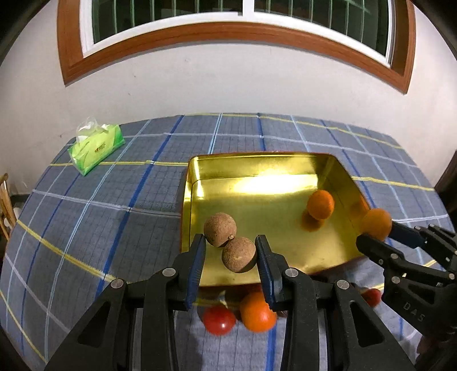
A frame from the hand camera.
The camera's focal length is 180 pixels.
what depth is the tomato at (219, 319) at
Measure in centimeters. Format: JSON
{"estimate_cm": 12.7}
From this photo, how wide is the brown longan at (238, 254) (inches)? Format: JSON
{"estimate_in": 0.8}
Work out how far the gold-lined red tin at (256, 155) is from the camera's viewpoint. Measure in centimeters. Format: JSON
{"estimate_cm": 25.1}
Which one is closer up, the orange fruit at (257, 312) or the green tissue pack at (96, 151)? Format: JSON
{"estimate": "orange fruit"}
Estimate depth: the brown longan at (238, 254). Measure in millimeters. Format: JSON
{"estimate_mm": 101}
